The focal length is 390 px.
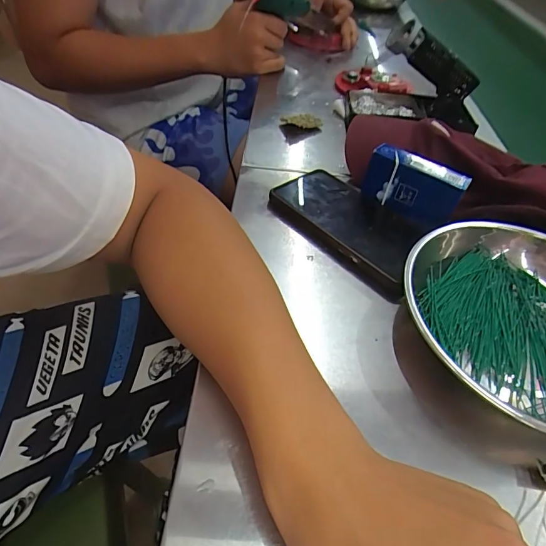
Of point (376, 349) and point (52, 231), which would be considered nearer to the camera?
point (52, 231)

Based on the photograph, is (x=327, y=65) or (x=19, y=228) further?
(x=327, y=65)

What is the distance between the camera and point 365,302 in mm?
315

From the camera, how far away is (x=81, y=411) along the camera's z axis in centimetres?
37.3

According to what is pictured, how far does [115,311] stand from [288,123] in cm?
31.2

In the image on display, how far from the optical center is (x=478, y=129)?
0.51m

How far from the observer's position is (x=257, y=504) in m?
0.21

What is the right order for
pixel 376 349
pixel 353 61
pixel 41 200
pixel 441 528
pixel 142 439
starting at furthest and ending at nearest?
1. pixel 353 61
2. pixel 142 439
3. pixel 376 349
4. pixel 41 200
5. pixel 441 528

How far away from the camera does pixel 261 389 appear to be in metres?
0.21

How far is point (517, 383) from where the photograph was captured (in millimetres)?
276

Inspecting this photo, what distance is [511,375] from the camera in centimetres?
27.9

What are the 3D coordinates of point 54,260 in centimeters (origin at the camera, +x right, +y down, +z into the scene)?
(-14.8, -0.9, 26.5)

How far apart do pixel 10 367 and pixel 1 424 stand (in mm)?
55

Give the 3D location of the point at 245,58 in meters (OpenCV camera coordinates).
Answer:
(-0.043, -0.341, 0.625)

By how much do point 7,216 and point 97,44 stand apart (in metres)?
0.59

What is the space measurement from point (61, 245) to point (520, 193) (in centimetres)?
37.6

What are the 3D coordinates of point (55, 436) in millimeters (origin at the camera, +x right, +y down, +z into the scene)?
(-199, 150, 360)

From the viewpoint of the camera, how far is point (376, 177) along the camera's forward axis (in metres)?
0.39

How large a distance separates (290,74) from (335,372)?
1.899 ft

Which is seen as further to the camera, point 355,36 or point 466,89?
point 355,36

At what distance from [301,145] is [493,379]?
344 millimetres

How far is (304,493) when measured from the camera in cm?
17.2

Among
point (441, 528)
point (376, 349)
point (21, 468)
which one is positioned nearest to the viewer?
point (441, 528)
